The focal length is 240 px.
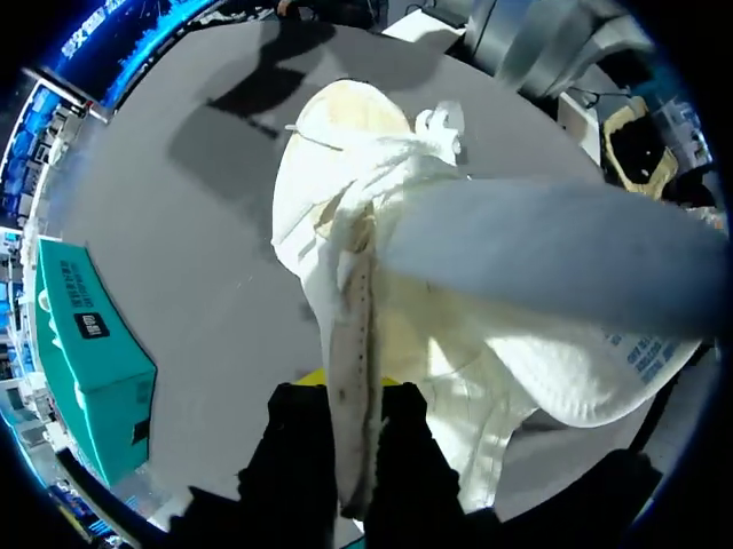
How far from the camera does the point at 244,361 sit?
22.8cm

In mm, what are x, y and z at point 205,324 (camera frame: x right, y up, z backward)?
(-175, -57, -233)

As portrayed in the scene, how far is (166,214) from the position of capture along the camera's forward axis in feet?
0.800

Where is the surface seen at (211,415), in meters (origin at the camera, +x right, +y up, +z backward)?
(-0.188, -0.181, -0.228)

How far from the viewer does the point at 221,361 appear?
0.754 feet

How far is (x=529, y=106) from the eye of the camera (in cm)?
22.1

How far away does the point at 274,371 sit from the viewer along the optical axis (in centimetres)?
22.6

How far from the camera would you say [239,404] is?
22.6 centimetres

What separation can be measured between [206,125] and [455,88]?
34.5 cm

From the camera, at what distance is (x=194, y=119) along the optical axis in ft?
0.823

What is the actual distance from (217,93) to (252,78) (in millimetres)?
64

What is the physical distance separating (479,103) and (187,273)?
421 millimetres

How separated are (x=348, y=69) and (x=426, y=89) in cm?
10.8

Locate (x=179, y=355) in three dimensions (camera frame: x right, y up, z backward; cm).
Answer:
(-22.9, -10.3, -23.4)

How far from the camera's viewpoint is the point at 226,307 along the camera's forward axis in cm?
23.2

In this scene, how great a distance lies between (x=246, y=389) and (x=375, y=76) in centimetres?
41.1

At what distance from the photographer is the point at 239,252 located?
234mm

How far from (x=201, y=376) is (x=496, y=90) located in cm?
54.3
